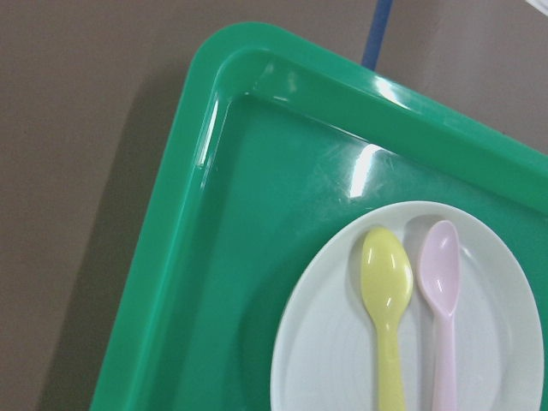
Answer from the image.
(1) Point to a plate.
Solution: <326, 360>
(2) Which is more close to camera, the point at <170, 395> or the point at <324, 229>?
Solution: point at <170, 395>
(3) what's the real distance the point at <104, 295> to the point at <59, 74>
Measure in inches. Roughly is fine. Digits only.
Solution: 4
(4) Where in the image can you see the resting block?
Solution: not found
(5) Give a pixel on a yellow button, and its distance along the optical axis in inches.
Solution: can't see any yellow button
